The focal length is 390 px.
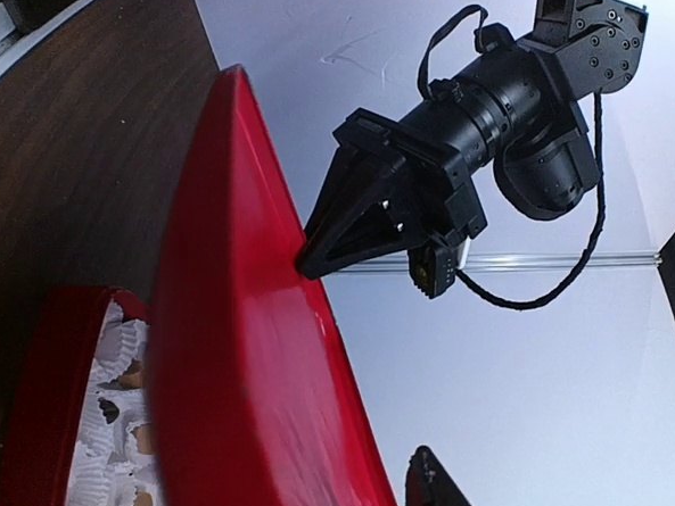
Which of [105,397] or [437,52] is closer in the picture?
[105,397]

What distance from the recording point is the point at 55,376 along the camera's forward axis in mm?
174

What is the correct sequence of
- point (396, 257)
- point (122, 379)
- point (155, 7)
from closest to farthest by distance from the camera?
point (122, 379) < point (155, 7) < point (396, 257)

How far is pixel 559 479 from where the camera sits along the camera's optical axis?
583 millimetres

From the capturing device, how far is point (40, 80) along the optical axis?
0.615 feet

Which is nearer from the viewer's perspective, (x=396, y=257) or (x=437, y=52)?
(x=437, y=52)

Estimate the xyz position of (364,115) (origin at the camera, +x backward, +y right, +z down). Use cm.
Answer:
(-23.5, 1.7, -8.8)

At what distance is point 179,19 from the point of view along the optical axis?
1.136 ft

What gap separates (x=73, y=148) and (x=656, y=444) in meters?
1.063

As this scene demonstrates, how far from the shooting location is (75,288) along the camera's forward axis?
0.681 ft

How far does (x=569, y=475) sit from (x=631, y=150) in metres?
0.640

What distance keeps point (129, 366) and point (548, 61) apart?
36.5cm

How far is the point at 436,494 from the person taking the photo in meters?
0.065

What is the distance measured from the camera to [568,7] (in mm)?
171

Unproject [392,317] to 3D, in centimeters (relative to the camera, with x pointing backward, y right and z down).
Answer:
(-84.2, 12.1, 14.3)

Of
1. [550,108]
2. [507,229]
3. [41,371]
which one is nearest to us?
[41,371]

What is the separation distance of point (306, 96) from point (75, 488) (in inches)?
21.82

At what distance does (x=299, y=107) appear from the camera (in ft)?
1.866

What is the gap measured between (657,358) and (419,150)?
0.907 metres

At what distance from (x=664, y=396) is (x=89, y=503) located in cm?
102.5

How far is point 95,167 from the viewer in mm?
253

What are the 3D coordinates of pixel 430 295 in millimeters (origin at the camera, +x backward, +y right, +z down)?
(-289, 71, 32)

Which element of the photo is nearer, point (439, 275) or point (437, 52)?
point (439, 275)
